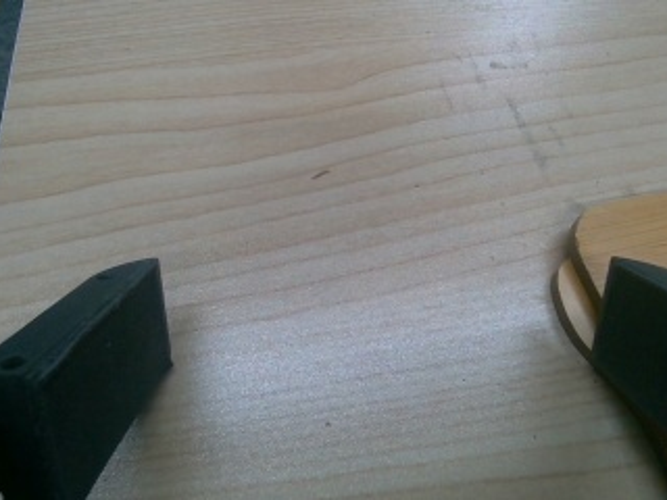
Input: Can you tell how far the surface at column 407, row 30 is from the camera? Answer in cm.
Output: 15.2 centimeters.
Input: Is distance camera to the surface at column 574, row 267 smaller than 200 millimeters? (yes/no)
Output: Yes.
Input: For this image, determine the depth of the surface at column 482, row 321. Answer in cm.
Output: 10.5 centimeters.
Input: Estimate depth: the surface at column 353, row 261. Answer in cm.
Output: 11.1 centimeters.
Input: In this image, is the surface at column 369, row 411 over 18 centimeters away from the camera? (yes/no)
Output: No.
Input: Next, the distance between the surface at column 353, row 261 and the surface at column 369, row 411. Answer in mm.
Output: 35 millimeters.
